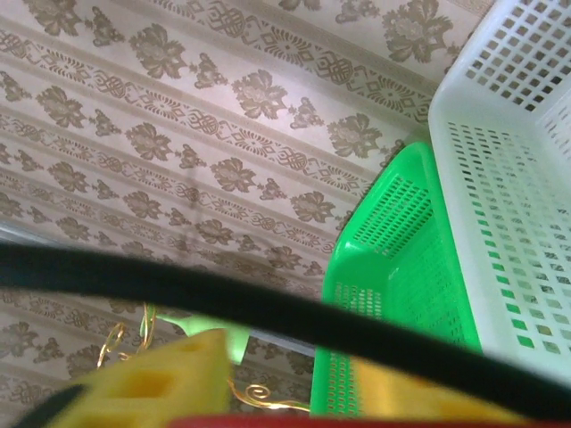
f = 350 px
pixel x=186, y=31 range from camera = 409 millimeters
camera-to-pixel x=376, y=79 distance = 409 millimeters
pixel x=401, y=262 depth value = 528 millimeters
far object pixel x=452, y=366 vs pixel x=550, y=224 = pixel x=550, y=224
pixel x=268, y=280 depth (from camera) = 707 millimeters
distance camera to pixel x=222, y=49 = 417 millimeters
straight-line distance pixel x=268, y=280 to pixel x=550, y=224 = 521 millimeters
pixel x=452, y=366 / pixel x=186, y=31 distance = 448 millimeters
